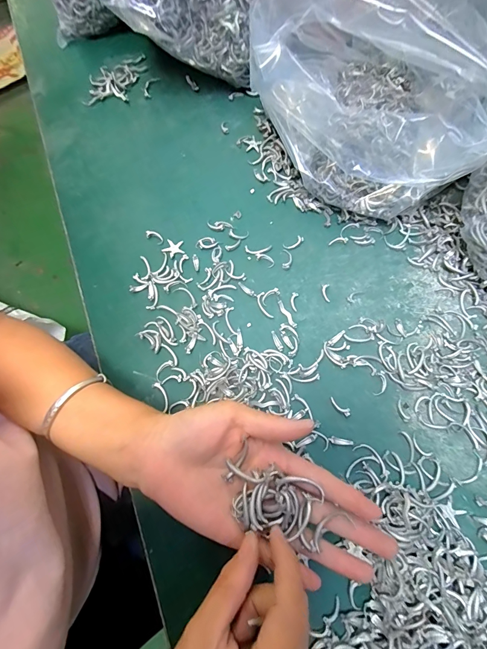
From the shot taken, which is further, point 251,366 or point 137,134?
point 137,134

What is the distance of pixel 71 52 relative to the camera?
0.505m

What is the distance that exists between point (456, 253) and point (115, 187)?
38.9 cm

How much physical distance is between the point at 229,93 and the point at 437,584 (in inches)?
22.31

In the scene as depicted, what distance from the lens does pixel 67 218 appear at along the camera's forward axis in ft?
1.315

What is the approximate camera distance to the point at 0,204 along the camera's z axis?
4.444 feet

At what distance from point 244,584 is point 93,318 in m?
0.275

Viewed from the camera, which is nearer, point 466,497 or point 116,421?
point 116,421

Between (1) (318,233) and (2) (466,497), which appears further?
(1) (318,233)

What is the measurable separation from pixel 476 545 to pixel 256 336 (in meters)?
0.247

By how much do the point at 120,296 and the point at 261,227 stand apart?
0.563 feet

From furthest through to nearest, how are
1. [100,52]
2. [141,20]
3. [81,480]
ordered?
[100,52] > [141,20] > [81,480]

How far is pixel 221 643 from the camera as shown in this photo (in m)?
0.174

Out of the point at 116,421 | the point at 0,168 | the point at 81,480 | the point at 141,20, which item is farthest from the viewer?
the point at 0,168

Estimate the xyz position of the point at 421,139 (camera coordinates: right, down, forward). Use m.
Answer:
(0.185, -0.193, 0.358)

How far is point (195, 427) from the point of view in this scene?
0.726 ft

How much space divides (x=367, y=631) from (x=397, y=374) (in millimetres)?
199

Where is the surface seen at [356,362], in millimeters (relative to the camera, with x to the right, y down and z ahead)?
(108, 36, 327)

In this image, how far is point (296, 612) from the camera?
166mm

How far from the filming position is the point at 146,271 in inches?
14.58

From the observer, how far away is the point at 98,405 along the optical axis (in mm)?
247

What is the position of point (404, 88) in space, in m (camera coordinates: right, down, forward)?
(0.182, -0.269, 0.392)

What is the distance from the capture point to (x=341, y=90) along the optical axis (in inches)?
15.03
